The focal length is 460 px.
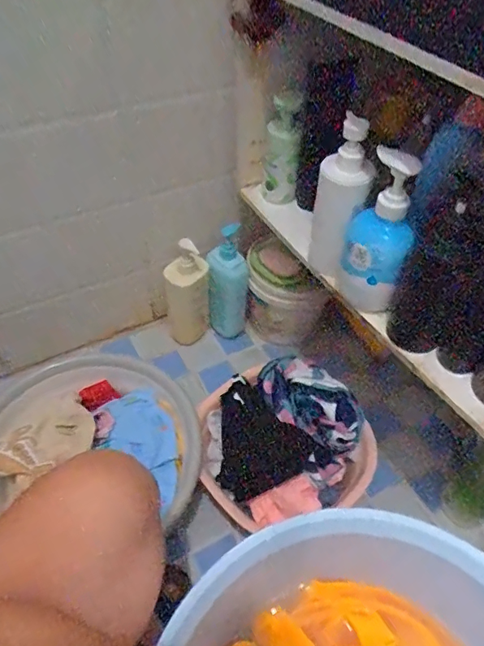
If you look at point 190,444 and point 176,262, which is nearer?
point 190,444

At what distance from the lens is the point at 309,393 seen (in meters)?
0.722

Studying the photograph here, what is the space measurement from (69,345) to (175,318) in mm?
235

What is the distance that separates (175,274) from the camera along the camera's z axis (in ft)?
2.938

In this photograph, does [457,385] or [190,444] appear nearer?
[457,385]

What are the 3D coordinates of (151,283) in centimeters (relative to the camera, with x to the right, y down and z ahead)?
(-18.7, -8.0, 95.8)

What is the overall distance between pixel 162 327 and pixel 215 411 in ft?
1.007

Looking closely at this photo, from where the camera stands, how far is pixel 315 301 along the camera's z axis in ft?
3.072

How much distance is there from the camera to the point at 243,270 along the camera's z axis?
0.944m

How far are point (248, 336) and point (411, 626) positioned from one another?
0.630 metres

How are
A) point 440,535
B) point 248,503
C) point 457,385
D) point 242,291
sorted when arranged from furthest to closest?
1. point 242,291
2. point 248,503
3. point 457,385
4. point 440,535

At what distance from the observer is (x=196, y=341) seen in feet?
3.424

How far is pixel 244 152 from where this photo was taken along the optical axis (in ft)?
2.687

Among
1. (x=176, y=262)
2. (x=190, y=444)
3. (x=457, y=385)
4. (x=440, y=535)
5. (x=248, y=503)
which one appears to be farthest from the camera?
(x=176, y=262)

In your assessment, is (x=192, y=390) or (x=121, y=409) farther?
(x=192, y=390)

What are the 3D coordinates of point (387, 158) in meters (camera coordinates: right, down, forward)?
(0.160, -0.181, 0.509)

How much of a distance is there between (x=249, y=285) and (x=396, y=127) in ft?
1.687

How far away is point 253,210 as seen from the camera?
0.841 m

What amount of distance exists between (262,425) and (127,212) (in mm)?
424

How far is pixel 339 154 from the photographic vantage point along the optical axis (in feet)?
1.855

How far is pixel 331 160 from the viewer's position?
1.887 feet

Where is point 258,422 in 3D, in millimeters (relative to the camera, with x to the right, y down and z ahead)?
(26, 160, 737)

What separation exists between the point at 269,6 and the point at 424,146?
357 millimetres
